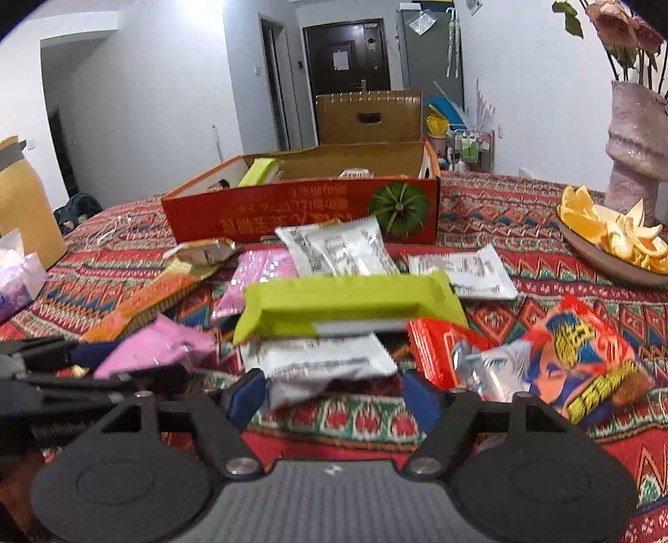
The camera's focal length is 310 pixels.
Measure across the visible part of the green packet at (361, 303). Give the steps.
Physical size ~ 14.2 cm
Edges: (242, 312), (458, 297)
Apparent size = sqrt((458 - 242)**2 + (312 - 297)**2) = 217 px
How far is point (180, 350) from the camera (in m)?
0.178
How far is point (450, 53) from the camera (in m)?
1.928
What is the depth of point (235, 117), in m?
2.283
